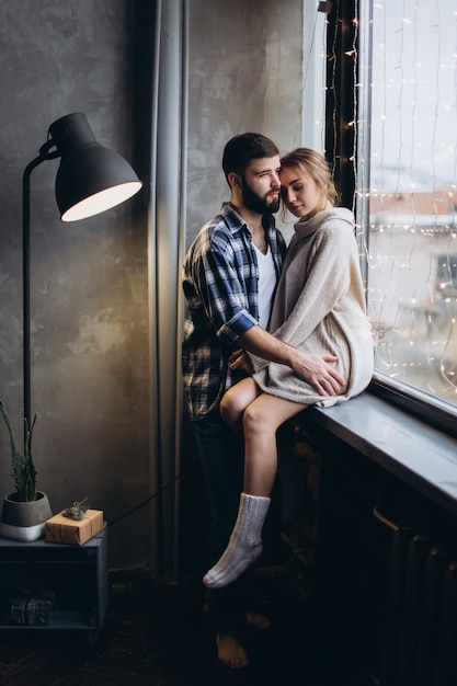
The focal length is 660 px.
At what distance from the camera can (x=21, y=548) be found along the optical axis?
8.55 feet

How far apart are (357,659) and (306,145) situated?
2.21 metres

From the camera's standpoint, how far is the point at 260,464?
2234 mm

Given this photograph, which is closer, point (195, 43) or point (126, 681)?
point (126, 681)

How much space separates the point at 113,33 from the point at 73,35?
174 mm

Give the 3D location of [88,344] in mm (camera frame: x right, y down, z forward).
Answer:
(-658, 8, 3078)

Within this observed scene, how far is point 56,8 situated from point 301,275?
66.7 inches

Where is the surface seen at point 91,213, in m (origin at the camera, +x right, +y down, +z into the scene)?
(-0.55, -0.52, 2.65)

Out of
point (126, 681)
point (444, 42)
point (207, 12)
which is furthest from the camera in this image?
point (207, 12)

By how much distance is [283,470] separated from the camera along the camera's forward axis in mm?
2666

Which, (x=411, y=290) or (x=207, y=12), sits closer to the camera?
(x=411, y=290)

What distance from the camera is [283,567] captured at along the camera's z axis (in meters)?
3.24

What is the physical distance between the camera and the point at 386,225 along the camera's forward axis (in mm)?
2482

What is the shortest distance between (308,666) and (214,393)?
106 centimetres

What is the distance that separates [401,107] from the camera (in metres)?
2.33

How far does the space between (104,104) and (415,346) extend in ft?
5.79

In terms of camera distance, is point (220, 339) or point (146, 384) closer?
point (220, 339)

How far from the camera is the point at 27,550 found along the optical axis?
261 cm

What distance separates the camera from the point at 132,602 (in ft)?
9.64

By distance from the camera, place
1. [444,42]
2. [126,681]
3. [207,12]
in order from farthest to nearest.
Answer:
[207,12], [126,681], [444,42]

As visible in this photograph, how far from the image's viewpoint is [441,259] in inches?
80.5

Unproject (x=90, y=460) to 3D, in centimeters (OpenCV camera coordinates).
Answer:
(-66, 56, 314)

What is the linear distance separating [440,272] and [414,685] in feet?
3.92
